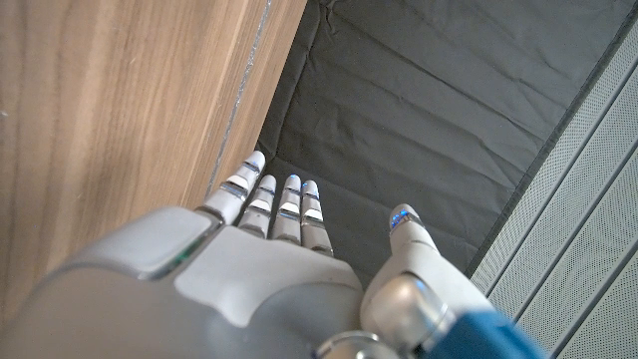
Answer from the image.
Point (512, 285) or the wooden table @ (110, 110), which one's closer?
the wooden table @ (110, 110)
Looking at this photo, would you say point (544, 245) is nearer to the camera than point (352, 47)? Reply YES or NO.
NO
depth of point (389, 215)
around 0.708 metres
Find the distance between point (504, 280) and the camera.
around 1.324 metres
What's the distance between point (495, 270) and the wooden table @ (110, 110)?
around 1.827 metres
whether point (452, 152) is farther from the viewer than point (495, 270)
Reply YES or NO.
NO
